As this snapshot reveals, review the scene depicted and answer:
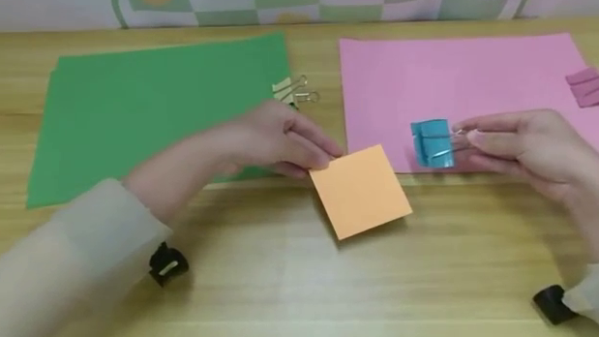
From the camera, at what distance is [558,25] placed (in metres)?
0.586

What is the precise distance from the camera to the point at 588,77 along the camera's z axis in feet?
1.736

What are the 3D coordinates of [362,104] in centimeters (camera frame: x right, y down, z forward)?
(7.5, -8.4, 53.9)

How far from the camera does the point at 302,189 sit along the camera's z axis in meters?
0.493

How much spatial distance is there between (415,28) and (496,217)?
0.299m

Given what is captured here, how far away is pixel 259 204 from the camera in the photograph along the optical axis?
48.6 centimetres

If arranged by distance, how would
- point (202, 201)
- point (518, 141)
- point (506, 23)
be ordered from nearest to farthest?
point (518, 141)
point (202, 201)
point (506, 23)

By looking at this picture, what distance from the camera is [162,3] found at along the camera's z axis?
57.5cm

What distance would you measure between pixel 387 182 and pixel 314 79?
0.194 metres

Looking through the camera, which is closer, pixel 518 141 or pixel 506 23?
pixel 518 141

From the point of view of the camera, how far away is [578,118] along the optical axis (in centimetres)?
52.4

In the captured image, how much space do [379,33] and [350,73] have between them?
0.306 feet

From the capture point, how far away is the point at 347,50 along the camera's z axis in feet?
1.891

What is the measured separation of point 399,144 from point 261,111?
184mm

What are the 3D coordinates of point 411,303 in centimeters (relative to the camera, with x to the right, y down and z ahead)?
(9.9, 13.1, 43.4)

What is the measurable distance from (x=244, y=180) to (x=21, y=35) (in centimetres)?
41.4

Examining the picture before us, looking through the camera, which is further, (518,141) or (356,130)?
(356,130)

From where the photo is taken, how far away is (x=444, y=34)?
0.590 meters

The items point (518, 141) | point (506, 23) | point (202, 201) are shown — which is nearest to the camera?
point (518, 141)

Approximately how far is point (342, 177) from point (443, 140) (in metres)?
0.103

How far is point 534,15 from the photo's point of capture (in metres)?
0.599

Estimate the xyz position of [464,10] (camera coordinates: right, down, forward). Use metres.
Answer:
(0.225, -0.237, 0.600)
